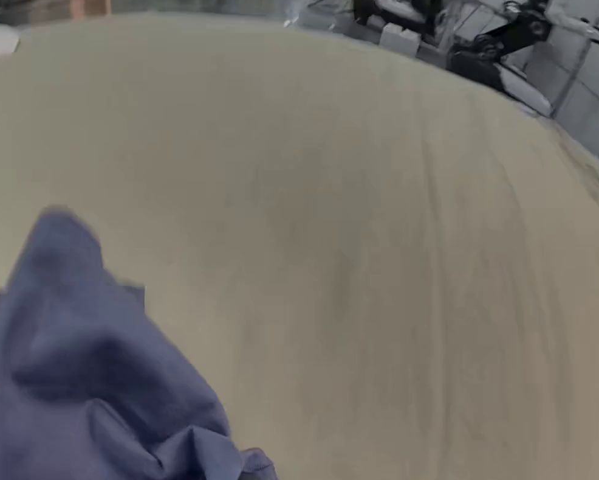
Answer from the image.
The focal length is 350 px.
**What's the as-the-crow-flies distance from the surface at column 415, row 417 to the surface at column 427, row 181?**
187 mm

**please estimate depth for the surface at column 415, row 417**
138 mm

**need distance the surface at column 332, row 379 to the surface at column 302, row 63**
385 mm

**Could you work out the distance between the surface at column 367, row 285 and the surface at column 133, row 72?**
329 mm

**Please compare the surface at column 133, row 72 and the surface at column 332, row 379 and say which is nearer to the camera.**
the surface at column 332, row 379

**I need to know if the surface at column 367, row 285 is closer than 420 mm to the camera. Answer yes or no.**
yes

